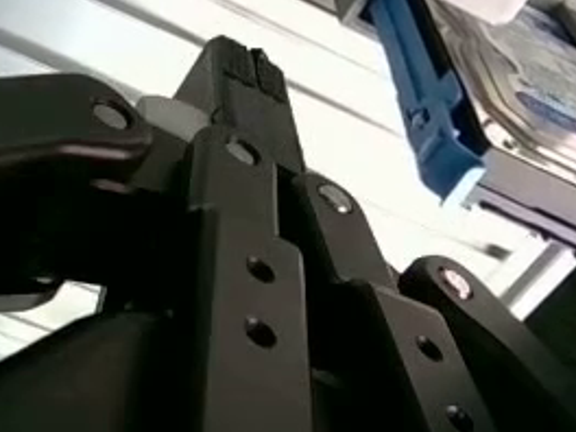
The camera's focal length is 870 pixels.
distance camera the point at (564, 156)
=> Looking through the camera, the point at (564, 156) is about 252 millimeters away.
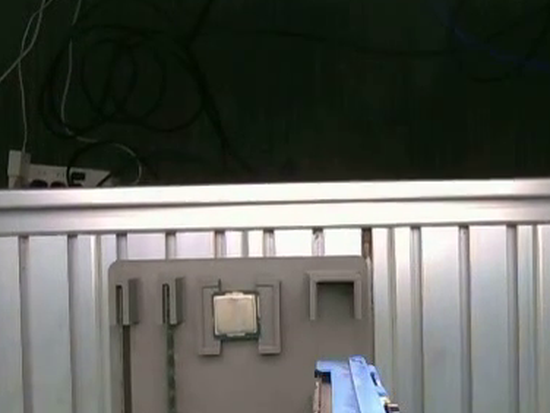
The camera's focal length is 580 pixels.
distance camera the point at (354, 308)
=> Looking through the camera, the point at (354, 308) is about 458 millimeters away.
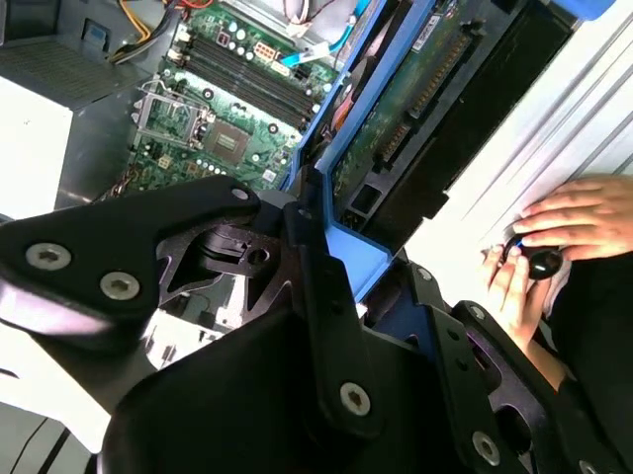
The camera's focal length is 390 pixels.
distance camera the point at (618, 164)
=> Looking through the camera, the point at (618, 164) is about 447 millimeters away.
